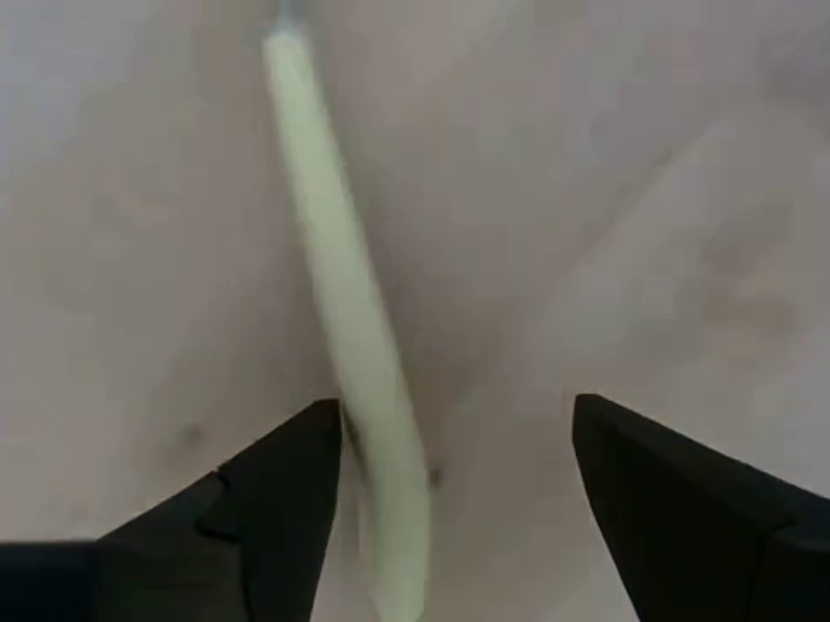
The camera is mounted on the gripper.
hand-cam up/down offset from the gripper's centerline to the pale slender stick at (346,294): Up by 2.2 centimetres
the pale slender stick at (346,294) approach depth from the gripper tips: 0.7 centimetres
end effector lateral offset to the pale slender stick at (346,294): Left by 2.1 centimetres
